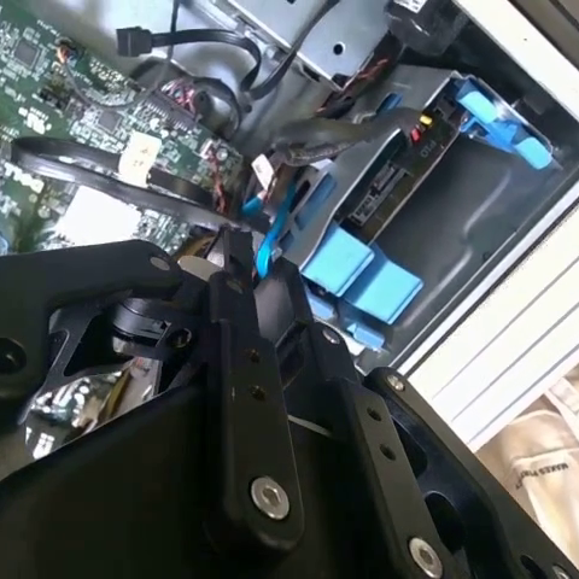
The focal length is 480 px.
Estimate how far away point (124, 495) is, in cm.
6.3
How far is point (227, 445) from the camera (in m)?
0.069
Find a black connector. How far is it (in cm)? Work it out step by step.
Location: (135, 41)
Edge pixels: (118, 42), (152, 42)
Apparent size = 152 − 118 = 34 px
Real size ≈ 1.8 cm
Distance = focal length × real size ÷ apparent size = 480 × 1.8 ÷ 34 = 25.4 cm
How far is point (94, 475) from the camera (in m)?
0.063
